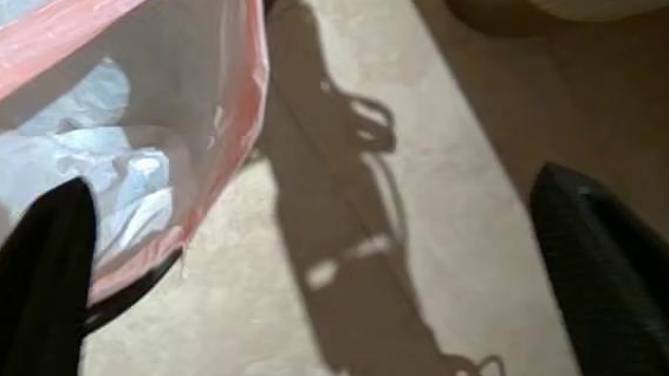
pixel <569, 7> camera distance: 724 millimeters
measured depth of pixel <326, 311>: 741 millimeters
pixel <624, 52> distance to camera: 941 millimeters
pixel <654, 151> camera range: 958 millimeters
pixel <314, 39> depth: 743 millimeters
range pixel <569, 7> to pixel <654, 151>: 310 millimeters
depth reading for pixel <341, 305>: 748 millimeters
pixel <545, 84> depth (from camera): 880 millimeters
